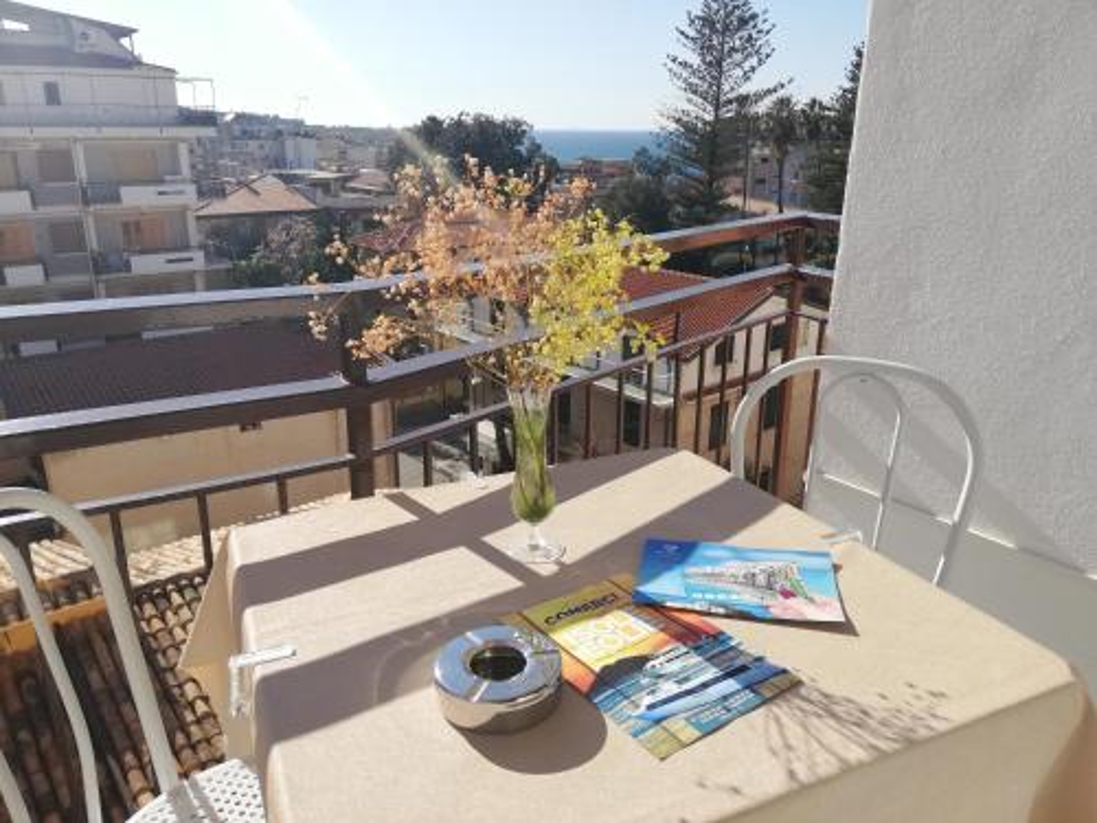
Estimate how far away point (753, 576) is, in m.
1.186
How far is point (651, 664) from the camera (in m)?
0.999
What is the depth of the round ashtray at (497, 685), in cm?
93.3
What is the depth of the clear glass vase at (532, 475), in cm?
121.2
